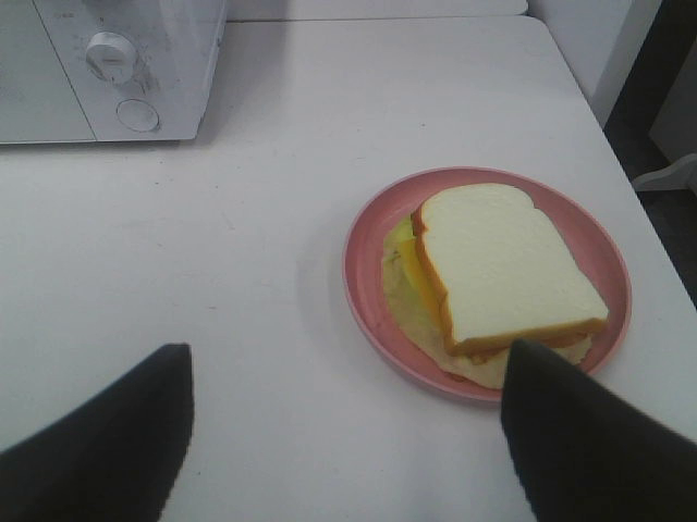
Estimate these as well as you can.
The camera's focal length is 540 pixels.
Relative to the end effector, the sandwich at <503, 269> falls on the right.
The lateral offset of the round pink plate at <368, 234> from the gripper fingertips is 2.3 centimeters to the right.
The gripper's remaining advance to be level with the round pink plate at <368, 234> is 30.9 centimeters.
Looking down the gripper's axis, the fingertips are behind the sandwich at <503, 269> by 24.0 centimeters.
